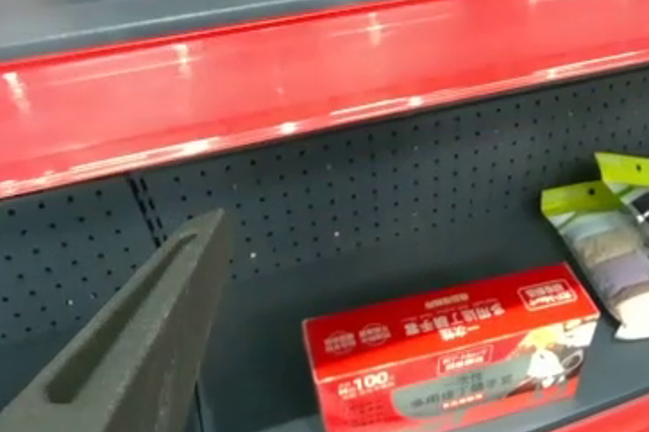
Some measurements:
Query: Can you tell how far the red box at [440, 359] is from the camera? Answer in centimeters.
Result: 46.2cm
